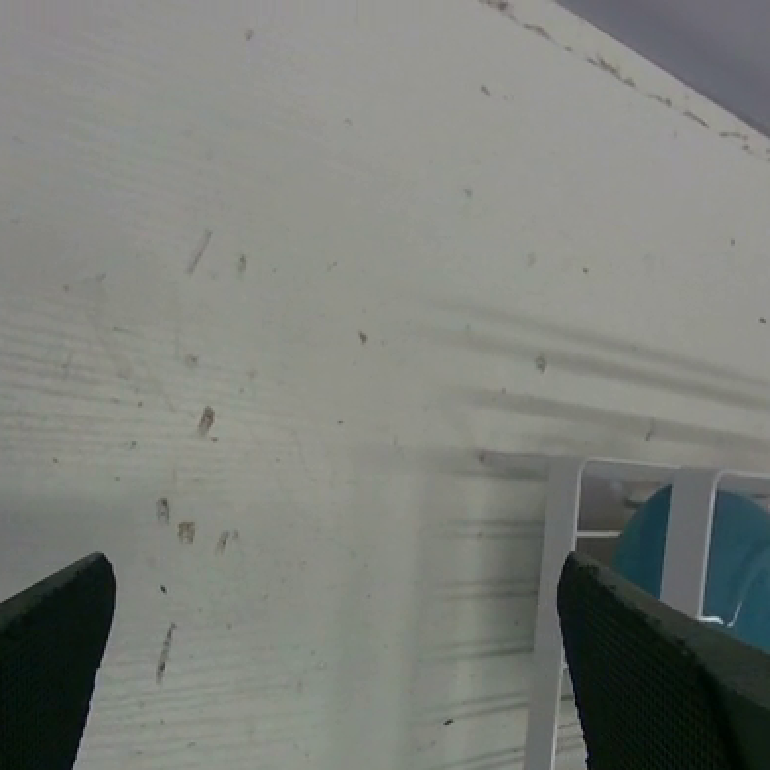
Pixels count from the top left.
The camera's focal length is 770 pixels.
- end effector lateral offset to the blue bowl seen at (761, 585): 6 in right
- the rack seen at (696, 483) L-R distance from jaws: 4 in right
- the rack depth estimate: 10 in
